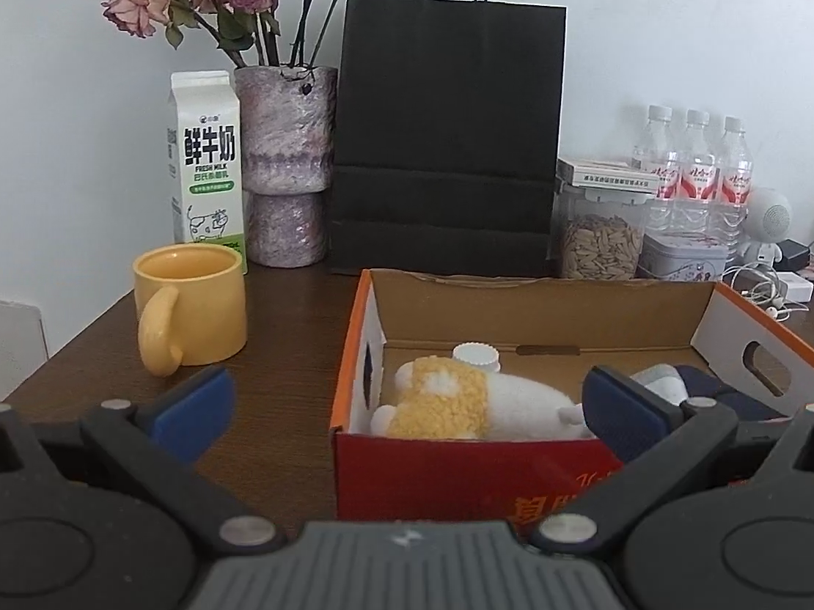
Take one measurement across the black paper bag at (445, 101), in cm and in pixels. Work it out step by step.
Actual size ≈ 24.9 cm
Edge pixels: (338, 94), (559, 110)
Size in pixels = sqrt((559 - 338)^2 + (110 - 94)^2) = 222 px
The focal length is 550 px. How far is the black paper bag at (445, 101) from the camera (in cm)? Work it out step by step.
Depth = focal length * actual size / size in pixels = 550 * 24.9 / 222 = 61.7 cm
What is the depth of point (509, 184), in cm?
61.6
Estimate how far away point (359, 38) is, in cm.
58.9
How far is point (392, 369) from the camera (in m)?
0.429
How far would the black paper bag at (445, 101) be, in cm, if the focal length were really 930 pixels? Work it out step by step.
Depth = focal length * actual size / size in pixels = 930 * 24.9 / 222 = 104.3 cm
